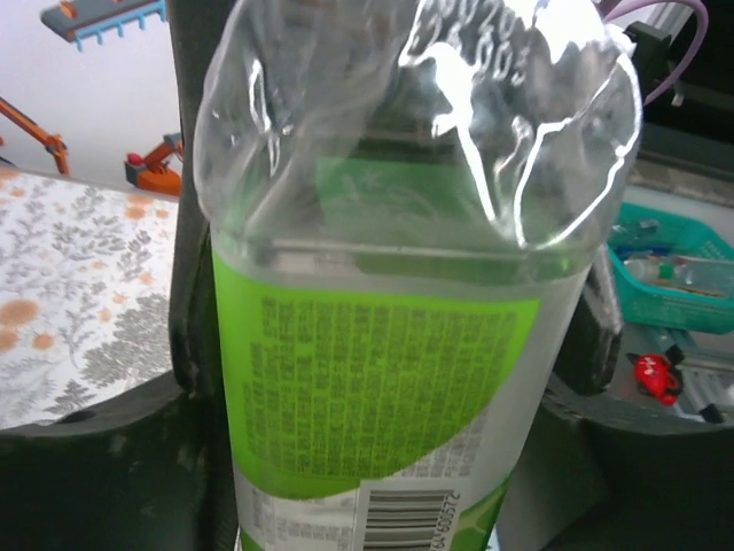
viewer distance to the teal basket at (x=677, y=270): 801 mm
viewer distance to point (x=149, y=200): 710 mm
viewer distance to point (x=91, y=115): 697 mm
viewer distance to point (x=116, y=26): 612 mm
viewer distance to point (x=392, y=140): 54 mm
